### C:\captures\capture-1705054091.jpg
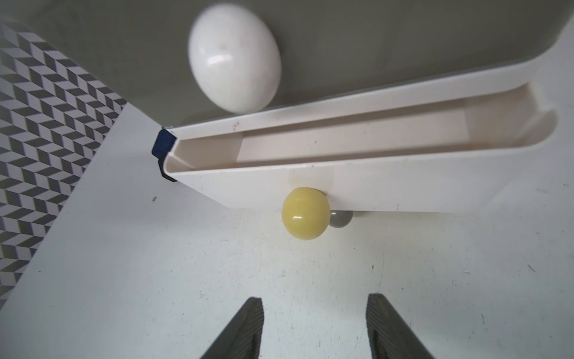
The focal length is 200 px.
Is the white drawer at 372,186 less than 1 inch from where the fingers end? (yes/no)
No.
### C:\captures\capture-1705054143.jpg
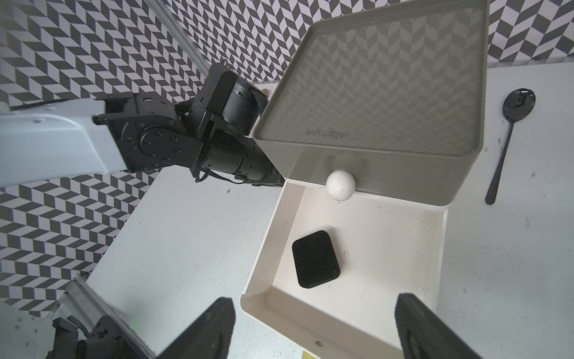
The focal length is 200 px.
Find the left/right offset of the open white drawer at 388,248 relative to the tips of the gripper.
4 inches right.
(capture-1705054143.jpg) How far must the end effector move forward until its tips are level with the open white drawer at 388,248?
Approx. 5 inches.
